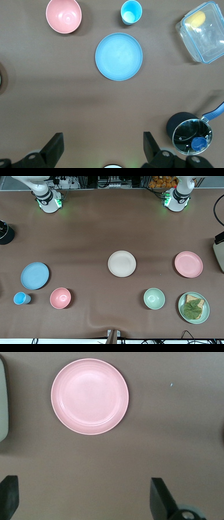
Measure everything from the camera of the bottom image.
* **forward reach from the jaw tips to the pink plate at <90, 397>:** 431 mm
